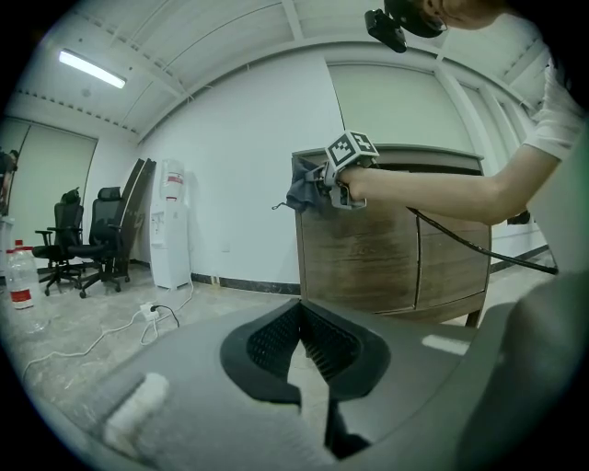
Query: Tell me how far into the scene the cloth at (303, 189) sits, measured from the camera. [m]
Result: 0.379 meters
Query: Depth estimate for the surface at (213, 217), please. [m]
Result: 1.156 meters
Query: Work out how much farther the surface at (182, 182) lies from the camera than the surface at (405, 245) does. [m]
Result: 0.812 meters
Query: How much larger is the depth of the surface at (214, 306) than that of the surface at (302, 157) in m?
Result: 0.374 meters
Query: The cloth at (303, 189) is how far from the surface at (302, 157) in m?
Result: 0.128 meters
